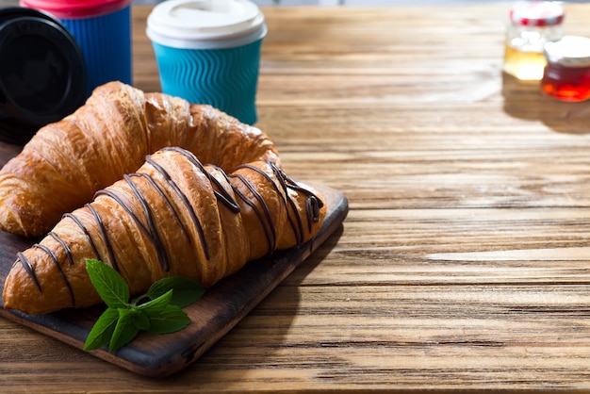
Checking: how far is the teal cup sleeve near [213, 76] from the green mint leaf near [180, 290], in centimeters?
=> 23.4
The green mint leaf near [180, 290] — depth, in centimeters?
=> 60.8
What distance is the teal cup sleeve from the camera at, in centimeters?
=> 80.1
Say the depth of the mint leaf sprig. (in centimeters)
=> 58.0
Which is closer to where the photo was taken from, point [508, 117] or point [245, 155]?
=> point [245, 155]
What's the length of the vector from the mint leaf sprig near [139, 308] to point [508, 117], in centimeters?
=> 38.1
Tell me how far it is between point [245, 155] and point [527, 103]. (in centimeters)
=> 27.1
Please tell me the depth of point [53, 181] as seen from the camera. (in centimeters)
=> 67.0
